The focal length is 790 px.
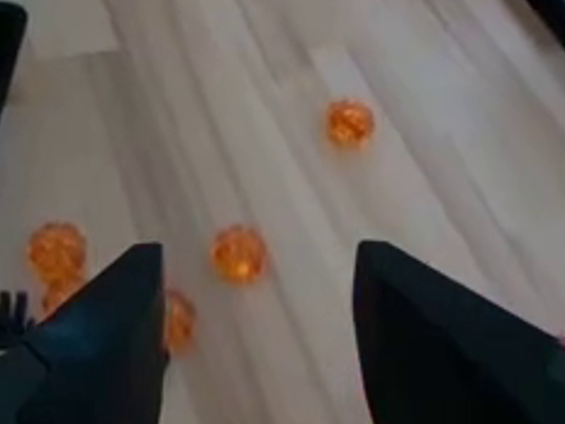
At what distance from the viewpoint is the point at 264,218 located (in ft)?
1.138

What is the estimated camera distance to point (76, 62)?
0.367 meters

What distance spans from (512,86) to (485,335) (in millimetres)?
380

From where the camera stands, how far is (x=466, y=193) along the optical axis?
0.387 m

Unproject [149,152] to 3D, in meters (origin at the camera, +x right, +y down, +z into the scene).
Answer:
(-0.060, -0.027, 0.350)

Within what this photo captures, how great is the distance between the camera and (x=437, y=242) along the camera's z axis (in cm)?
36.7

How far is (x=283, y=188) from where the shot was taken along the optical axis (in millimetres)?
359

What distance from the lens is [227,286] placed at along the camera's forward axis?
32.4 centimetres

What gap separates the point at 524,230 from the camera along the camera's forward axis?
0.384m

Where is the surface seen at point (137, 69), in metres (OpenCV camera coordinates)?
(-0.070, -0.069, 0.374)

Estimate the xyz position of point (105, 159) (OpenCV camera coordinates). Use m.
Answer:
(-0.078, -0.023, 0.340)

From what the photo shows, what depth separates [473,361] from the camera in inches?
2.95

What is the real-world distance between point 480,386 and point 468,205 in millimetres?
318

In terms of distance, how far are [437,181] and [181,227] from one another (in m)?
0.128

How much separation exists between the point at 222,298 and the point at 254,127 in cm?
9.1

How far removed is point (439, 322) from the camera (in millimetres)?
83
